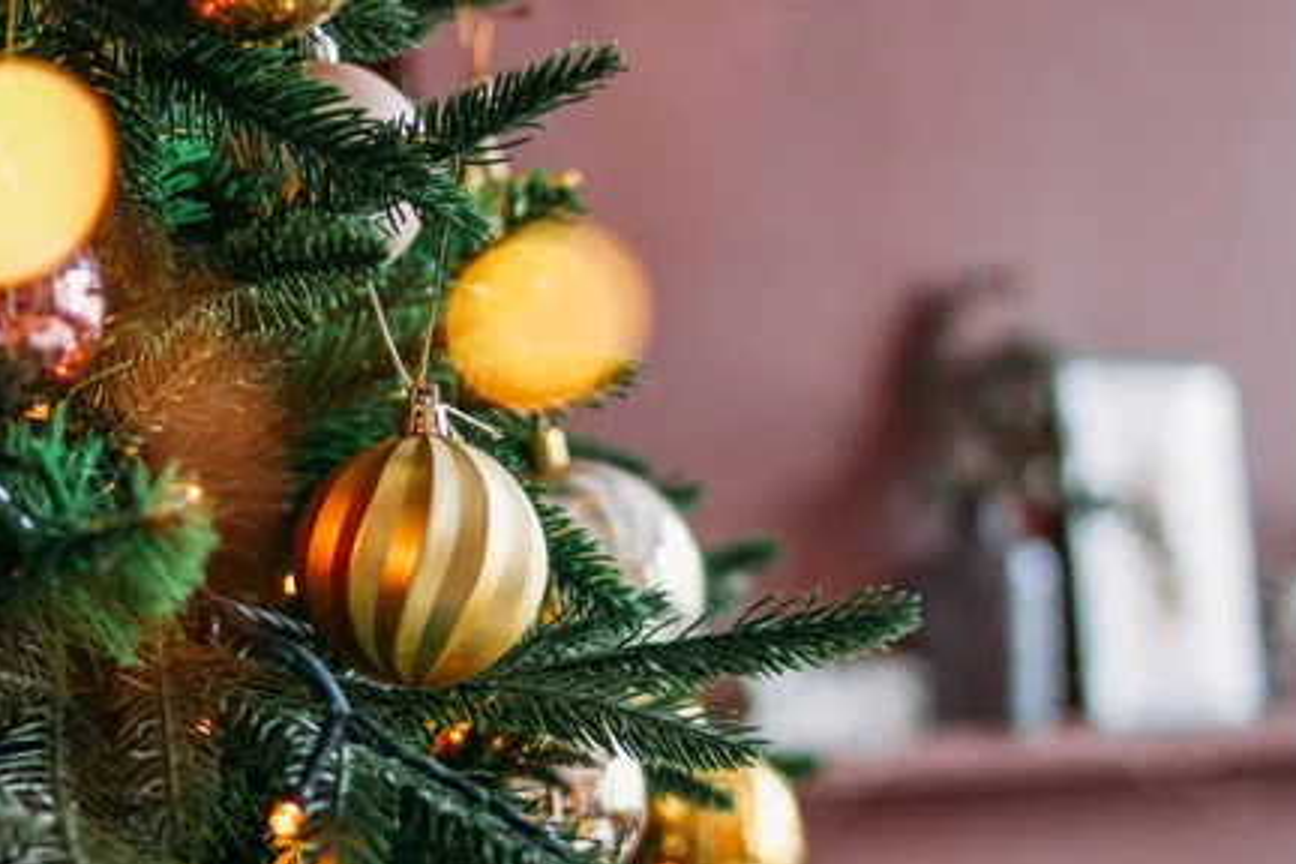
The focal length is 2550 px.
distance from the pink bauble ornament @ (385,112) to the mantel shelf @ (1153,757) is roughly 126 cm
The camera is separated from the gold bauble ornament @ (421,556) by 60 cm.
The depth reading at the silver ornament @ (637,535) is 76 cm.
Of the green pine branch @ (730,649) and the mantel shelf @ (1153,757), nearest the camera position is the green pine branch.
